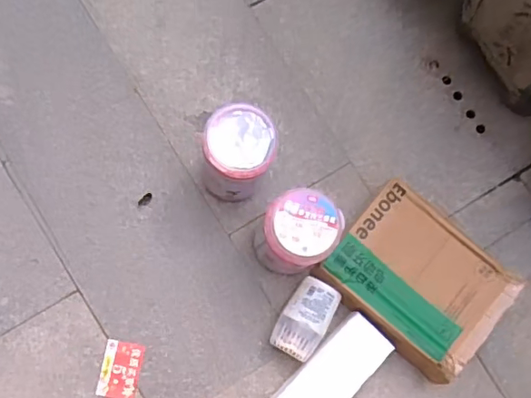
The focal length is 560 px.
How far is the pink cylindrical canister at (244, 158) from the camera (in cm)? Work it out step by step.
Edges: (239, 102), (239, 201)
Physical size: about 18.3 cm
Size in the image = 201 - 102 = 99 px
Distance from the camera = focal length * physical size / size in the image = 560 * 18.3 / 99 = 103.5 cm
